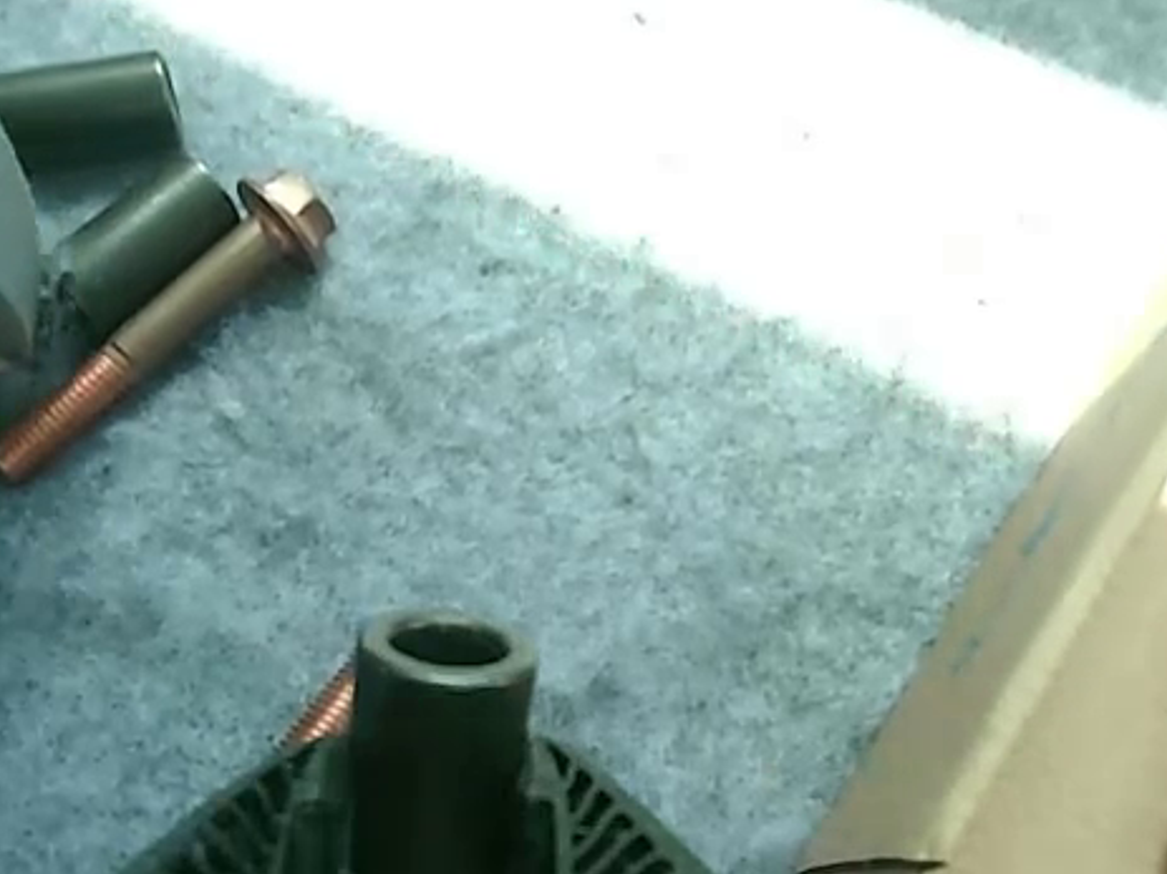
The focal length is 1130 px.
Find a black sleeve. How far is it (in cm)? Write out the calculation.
Position in the image: (439, 769)
Edge pixels: (341, 787), (522, 805)
Size in pixels = √((522 − 341)² + (805 − 787)²) = 182 px
Physical size ≈ 1.9 cm
Distance = focal length × physical size / size in pixels = 1130 × 1.9 / 182 = 11.8 cm
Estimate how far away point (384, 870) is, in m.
0.119
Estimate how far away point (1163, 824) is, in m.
0.189
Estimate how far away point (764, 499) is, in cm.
20.6
